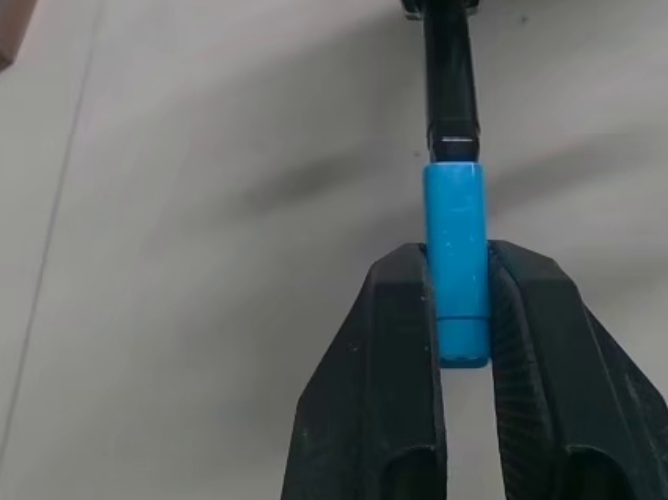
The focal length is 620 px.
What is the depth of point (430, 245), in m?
0.096
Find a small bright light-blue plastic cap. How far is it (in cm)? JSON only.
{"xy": [457, 257], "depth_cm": 9.5}
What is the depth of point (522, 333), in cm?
7.3
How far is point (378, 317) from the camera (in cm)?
7.5
